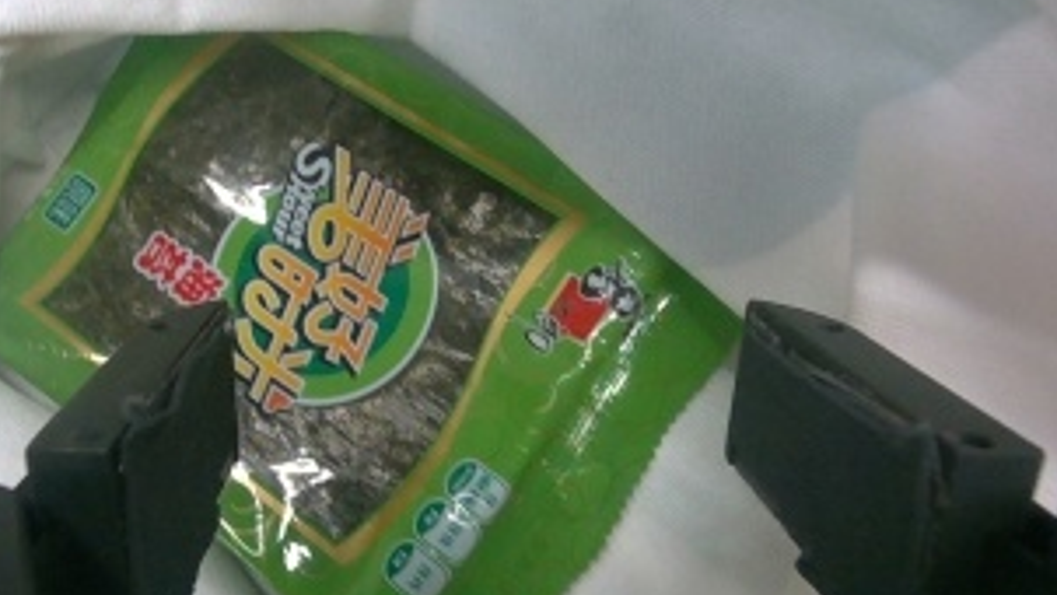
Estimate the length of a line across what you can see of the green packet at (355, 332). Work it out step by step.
Real size ≈ 15.1 cm
Edges: (97, 107), (600, 547)
Apparent size = √((600 - 97)² + (547 - 107)²) = 668 px
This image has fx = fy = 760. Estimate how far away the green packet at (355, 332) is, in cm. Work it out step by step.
Distance from the camera = focal length · real size / apparent size = 760 · 15.1 / 668 = 17.2 cm
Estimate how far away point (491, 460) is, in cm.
15.0
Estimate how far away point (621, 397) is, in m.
0.154
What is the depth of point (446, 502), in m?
0.149
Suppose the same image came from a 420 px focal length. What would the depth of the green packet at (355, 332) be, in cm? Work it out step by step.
Distance from the camera = focal length · real size / apparent size = 420 · 15.1 / 668 = 9.5 cm
